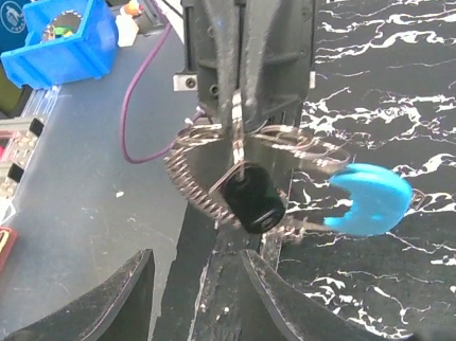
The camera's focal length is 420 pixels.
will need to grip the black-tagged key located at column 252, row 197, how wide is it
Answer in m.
0.019 m
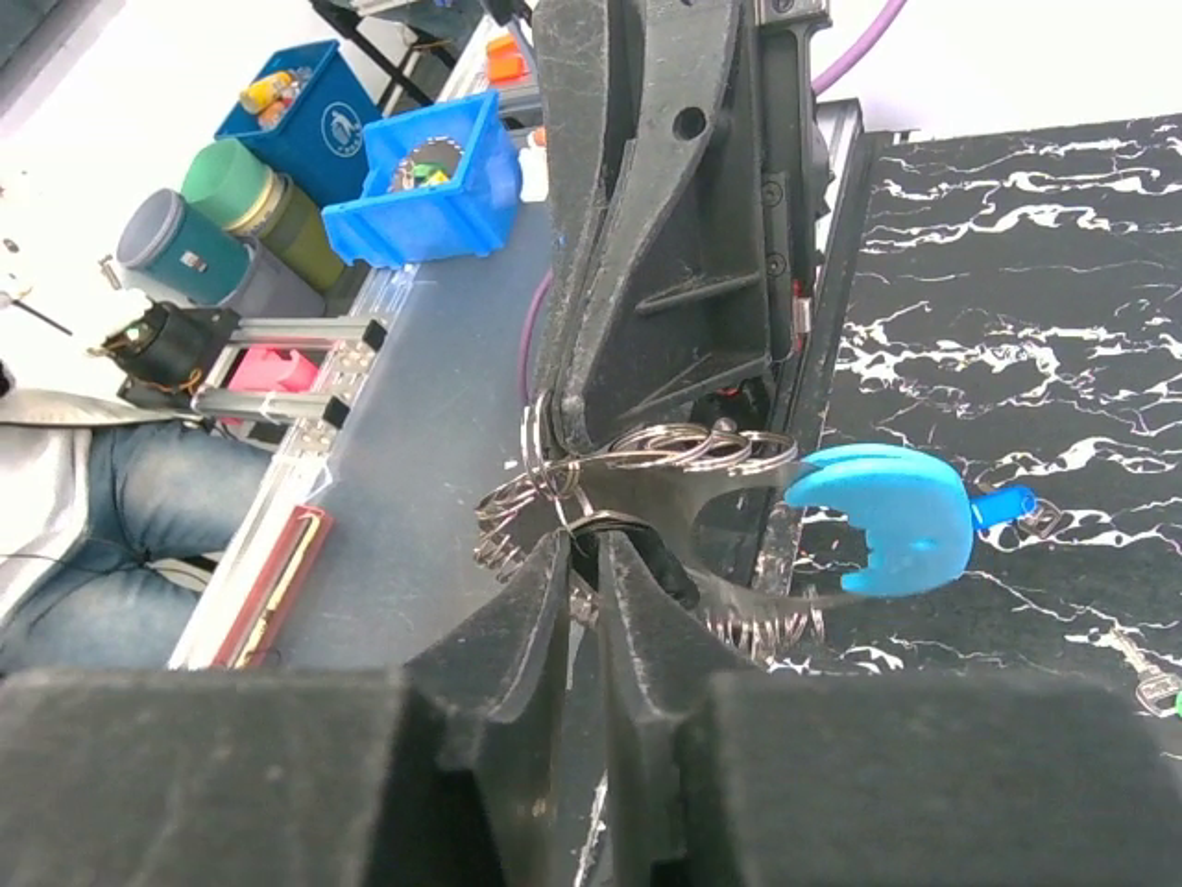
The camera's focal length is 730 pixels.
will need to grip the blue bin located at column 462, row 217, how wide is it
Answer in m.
0.237 m
